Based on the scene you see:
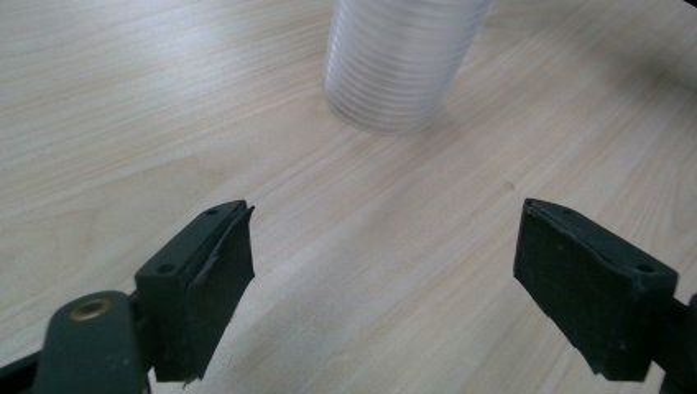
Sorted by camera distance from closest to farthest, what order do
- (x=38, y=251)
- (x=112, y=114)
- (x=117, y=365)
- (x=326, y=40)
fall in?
(x=117, y=365)
(x=38, y=251)
(x=112, y=114)
(x=326, y=40)

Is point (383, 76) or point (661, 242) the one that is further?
point (661, 242)

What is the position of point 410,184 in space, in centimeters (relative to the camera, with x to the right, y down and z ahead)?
(3.1, -0.7, 18.3)

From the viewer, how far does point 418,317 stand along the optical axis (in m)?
0.147

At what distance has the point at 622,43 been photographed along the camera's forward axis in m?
0.309

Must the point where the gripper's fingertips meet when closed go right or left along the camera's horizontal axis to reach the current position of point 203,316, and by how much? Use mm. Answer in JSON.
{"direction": "left", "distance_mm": 38}

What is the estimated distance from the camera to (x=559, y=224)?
0.269 feet

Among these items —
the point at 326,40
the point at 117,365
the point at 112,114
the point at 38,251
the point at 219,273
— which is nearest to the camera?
the point at 117,365

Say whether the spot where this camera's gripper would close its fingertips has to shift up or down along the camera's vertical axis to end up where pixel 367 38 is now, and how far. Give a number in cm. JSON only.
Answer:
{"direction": "up", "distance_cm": 7.8}

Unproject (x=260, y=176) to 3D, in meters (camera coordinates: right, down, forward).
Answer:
(-0.042, -0.010, 0.170)

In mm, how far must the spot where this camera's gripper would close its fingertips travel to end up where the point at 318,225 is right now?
54

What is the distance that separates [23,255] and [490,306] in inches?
7.38

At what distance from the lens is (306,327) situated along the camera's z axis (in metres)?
0.137

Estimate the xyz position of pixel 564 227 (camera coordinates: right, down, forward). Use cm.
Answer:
(4.9, 0.7, 8.0)

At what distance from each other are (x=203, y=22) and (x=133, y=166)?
4.57 inches

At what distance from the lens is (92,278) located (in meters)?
0.133

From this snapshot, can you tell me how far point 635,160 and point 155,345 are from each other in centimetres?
27.7

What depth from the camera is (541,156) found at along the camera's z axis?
0.212m

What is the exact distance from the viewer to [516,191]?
0.194 m

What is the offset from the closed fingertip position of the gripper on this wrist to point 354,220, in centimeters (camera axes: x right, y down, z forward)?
(-0.7, 0.3, 5.3)

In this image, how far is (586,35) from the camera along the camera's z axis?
1.004ft

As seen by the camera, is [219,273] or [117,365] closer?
[117,365]

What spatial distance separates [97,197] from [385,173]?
0.131 metres

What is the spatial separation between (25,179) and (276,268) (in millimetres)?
113

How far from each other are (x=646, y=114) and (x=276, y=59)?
265 mm

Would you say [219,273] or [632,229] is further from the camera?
[632,229]

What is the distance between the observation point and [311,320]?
139 millimetres
